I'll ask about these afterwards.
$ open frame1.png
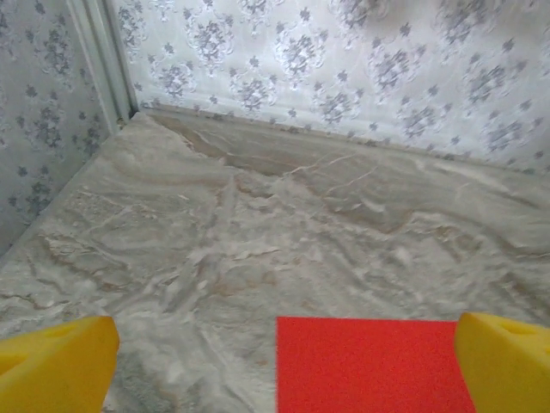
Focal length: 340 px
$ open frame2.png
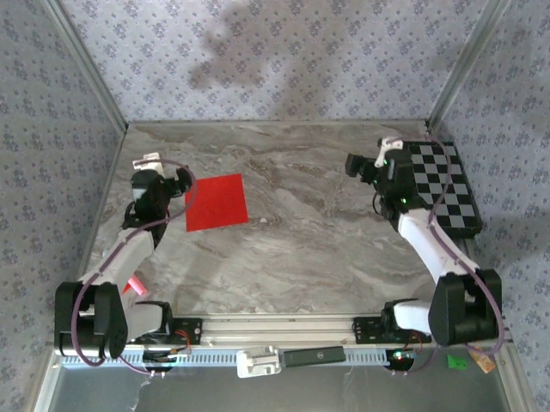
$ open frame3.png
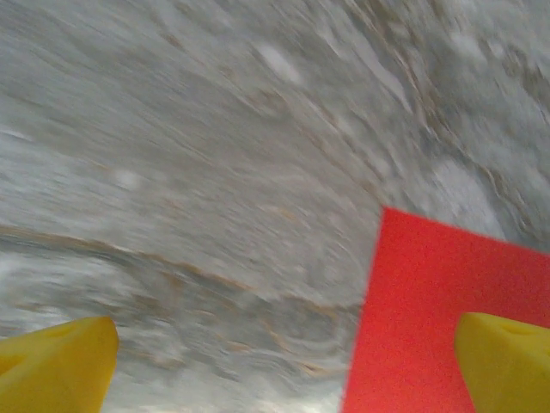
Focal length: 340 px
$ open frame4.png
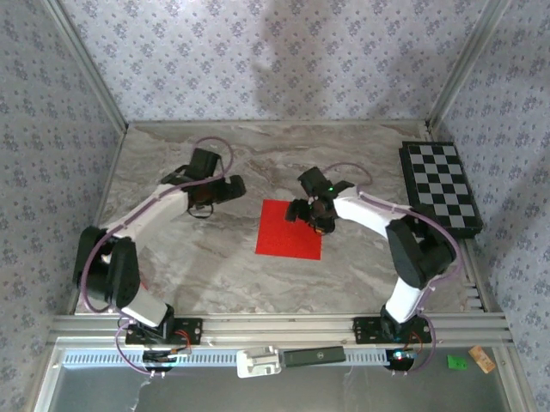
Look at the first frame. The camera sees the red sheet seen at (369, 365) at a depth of 26.9 cm.
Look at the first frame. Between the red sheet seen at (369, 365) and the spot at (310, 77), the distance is 34.2 cm.
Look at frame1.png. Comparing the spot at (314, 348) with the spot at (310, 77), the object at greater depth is the spot at (310, 77).
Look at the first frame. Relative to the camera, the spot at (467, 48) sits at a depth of 38.4 cm.
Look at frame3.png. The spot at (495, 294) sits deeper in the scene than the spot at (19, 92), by 10.1 cm.
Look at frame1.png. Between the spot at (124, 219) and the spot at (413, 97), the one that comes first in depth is the spot at (124, 219).
